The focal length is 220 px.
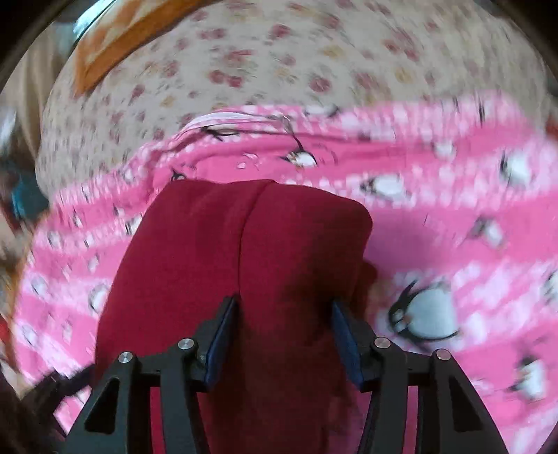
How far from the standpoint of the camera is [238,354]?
0.317 ft

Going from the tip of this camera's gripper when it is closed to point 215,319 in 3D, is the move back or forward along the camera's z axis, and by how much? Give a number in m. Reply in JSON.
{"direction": "back", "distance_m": 0.034}

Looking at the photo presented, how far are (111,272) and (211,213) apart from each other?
23.1cm

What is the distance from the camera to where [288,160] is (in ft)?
0.79

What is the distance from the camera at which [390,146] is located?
0.689ft

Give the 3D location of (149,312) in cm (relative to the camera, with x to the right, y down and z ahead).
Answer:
(-9.5, 4.6, 13.0)

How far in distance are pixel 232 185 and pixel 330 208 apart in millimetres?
90

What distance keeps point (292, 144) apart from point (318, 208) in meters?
0.15

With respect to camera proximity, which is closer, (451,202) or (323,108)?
(451,202)

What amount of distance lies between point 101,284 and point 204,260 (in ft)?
0.81

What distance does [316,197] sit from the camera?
0.14m

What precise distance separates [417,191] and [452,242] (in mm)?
71

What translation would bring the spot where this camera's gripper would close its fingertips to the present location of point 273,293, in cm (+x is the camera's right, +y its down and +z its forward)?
(-0.5, -1.2, -1.5)

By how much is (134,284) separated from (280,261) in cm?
12.7

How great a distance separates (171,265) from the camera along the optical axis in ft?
0.47

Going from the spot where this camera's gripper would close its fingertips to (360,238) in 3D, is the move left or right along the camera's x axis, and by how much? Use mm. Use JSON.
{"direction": "right", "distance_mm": 47}

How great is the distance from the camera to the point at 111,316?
5.49 inches

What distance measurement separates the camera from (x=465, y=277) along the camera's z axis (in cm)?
11.6

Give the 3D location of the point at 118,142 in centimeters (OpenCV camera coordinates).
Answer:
(-31.6, -20.4, 29.0)

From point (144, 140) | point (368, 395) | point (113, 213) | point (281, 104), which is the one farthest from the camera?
point (113, 213)

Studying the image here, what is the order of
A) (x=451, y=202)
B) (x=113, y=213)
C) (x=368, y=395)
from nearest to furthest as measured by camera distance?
(x=368, y=395), (x=451, y=202), (x=113, y=213)

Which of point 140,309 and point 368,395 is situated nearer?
point 368,395

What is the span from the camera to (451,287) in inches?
4.60

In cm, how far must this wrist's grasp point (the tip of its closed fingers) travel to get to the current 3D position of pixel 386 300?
7.2

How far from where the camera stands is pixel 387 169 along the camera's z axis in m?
0.21

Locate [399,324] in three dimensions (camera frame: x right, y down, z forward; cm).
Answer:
(7.8, 5.1, 12.0)
